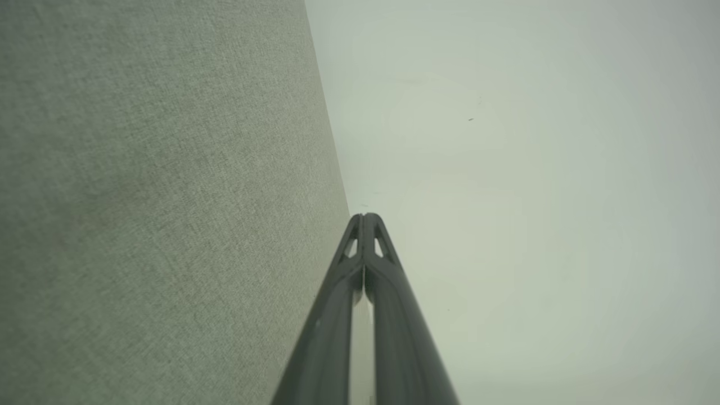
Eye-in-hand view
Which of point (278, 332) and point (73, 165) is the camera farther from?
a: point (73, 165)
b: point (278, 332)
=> b
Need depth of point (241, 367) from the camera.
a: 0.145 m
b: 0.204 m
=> b
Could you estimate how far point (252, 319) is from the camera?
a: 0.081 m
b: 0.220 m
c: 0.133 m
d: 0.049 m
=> b
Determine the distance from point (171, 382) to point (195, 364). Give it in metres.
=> 0.017 m
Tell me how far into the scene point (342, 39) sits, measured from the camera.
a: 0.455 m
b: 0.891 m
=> a
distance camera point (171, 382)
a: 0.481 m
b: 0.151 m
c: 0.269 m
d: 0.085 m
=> b
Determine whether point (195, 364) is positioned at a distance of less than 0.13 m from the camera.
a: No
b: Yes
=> a
